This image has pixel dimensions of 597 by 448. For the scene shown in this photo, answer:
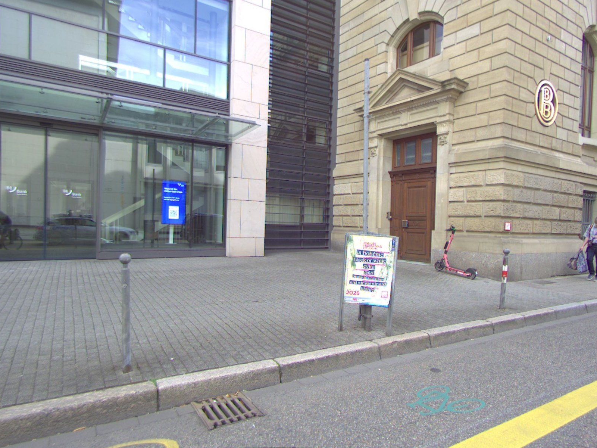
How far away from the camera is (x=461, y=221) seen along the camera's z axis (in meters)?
10.4

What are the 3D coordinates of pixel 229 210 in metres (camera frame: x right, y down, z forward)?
(-2.13, -0.40, 11.14)

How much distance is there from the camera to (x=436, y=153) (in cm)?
1076

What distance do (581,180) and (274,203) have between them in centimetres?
1011

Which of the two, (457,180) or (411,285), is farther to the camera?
(457,180)

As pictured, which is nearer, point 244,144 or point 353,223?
point 244,144

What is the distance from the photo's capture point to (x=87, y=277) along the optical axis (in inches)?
269

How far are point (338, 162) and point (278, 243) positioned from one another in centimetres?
386

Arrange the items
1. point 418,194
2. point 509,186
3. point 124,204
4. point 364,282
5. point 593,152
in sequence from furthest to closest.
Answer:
point 124,204 > point 593,152 > point 418,194 > point 509,186 > point 364,282

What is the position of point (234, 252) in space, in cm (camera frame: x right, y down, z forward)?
(-199, 83, 1128)

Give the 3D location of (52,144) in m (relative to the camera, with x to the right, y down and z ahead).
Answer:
(-16.14, -5.02, 23.29)

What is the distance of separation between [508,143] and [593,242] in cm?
398

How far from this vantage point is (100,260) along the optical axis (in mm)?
8970

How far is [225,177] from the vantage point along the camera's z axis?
11.2m

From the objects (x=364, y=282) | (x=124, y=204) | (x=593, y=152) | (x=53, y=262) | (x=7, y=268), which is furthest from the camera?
(x=124, y=204)

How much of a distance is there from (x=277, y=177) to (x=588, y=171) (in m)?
10.1

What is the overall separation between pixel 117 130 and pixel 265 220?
5.86 meters

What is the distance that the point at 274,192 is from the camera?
1391cm

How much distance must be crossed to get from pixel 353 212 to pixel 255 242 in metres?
4.00

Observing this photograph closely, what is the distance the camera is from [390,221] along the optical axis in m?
12.8

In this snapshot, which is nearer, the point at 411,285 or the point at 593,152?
the point at 411,285

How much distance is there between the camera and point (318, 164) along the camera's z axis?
559 inches

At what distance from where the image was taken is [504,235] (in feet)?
31.9
